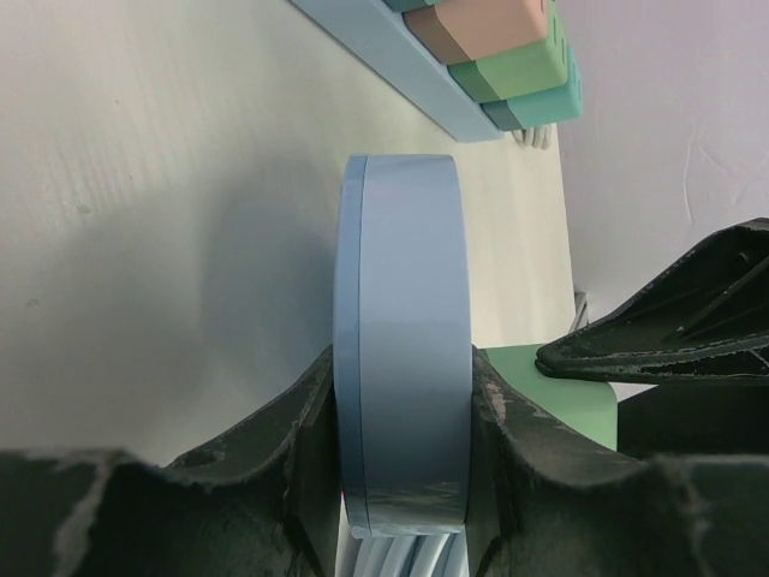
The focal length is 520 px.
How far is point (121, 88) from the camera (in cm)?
12.2
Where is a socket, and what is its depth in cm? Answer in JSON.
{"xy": [401, 349], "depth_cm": 10.4}
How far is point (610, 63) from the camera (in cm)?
61.4
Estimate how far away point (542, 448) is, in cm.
7.6
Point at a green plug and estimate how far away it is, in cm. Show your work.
Pixel: (565, 390)
Opposite edges: (488, 349), (617, 421)
Apparent span = √((617 − 488)² + (421 − 349)²) = 148 px
True span ≈ 4.5 cm
Distance from the camera = focal length × true span / apparent span = 520 × 4.5 / 148 = 15.8 cm
